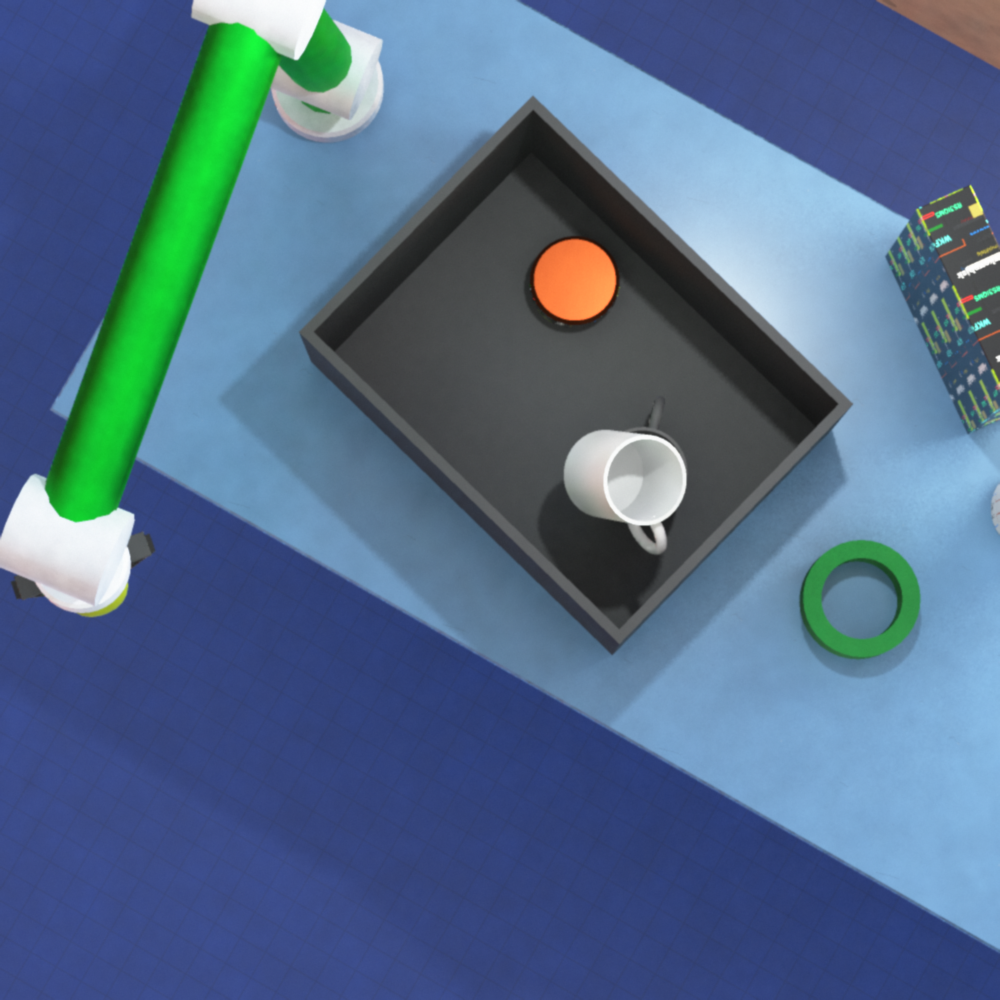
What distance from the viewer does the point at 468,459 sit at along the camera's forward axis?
360.2 centimetres

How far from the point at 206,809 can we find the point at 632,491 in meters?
0.943

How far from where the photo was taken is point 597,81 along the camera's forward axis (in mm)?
3637

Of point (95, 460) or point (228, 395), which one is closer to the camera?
point (95, 460)

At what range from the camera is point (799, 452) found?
3385mm

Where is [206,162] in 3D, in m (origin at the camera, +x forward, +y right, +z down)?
(2.985, -0.231, -0.266)

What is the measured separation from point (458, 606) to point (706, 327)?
0.356 meters

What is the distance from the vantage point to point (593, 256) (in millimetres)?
3584

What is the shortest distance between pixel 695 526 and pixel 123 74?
3.506 ft

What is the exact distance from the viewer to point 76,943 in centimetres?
422.4

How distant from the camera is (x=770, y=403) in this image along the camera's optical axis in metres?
3.607

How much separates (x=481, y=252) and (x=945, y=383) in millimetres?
459

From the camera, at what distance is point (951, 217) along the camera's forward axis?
10.963 feet

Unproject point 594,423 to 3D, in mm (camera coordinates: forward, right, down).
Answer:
(3605, 90, -73)

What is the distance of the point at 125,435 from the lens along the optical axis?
3.045m

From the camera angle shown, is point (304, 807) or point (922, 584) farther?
point (304, 807)

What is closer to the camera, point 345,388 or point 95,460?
point 95,460
